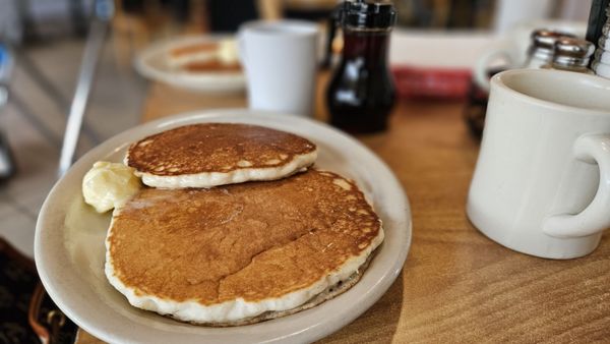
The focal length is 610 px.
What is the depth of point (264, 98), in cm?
65.5
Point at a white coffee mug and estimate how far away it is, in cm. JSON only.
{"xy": [280, 64], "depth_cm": 63.4}
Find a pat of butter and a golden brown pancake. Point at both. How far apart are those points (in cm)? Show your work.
Pat of butter: at (109, 185), depth: about 46.8 cm
Golden brown pancake: at (240, 247), depth: about 42.5 cm
Offset in the image plane: about 11.3 cm
Depth offset = 46.8 - 42.5 = 4.3 cm
Total distance = sqrt(offset in the image plane^2 + depth offset^2) = sqrt(11.3^2 + 4.3^2) = 12.1 cm
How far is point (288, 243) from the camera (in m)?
0.43
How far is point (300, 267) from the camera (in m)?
0.41
